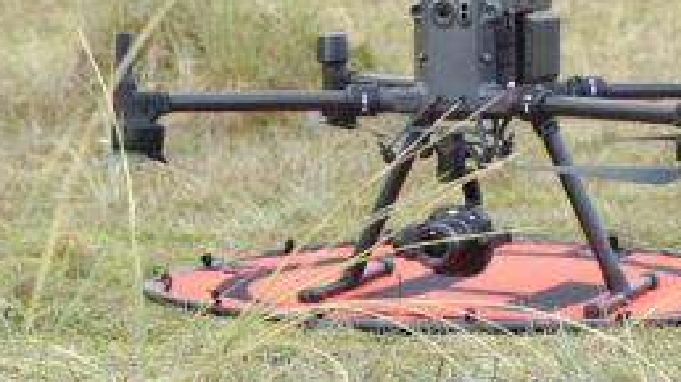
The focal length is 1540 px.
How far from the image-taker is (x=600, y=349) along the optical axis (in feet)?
10.8

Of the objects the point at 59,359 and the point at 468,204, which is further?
the point at 468,204

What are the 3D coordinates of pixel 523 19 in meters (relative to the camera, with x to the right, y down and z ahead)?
(0.48, -0.45, 4.05)

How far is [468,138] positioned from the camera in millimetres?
4078

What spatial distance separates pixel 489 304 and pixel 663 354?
30.8 inches

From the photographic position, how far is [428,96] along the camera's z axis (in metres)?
4.07

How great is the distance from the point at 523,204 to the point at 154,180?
1495 mm

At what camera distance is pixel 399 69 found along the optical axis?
27.1 ft

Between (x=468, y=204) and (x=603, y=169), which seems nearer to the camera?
(x=603, y=169)

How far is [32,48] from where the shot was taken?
7.63 metres

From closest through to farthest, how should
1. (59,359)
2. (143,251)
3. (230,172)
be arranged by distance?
(59,359) → (143,251) → (230,172)

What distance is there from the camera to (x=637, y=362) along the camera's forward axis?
2.88 m

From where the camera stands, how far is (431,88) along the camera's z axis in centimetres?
408

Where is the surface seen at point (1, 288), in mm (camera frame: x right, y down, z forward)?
(-865, 250, 3990)

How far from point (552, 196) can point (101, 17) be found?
257 centimetres

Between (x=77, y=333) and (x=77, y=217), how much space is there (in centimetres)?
189

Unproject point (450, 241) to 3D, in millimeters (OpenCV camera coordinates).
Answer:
(273, 125, 3832)

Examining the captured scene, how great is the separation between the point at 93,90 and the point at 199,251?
1955 mm

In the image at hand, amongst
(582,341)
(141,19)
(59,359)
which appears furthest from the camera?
(141,19)

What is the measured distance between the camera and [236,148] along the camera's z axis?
675cm

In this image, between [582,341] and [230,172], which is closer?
[582,341]

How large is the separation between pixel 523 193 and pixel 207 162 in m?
1.33

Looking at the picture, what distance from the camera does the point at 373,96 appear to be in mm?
4119
